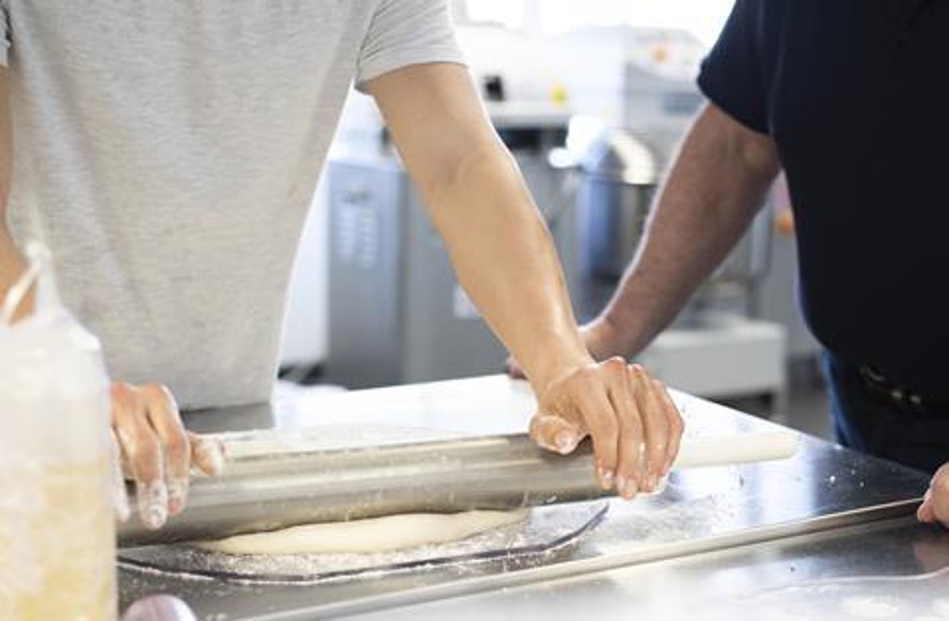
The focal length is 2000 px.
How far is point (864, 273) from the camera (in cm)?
196.5
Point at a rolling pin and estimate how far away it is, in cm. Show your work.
Position in the image: (410, 483)
Opposite edges: (119, 531), (795, 442)
Size in pixels = √((795 − 119)² + (531 − 442)²) = 682 px
True size ≈ 50.0 cm
Distance = focal length × true size / size in pixels = 2000 × 50.0 / 682 = 146.6 cm
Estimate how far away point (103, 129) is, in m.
1.69
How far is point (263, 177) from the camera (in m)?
1.76
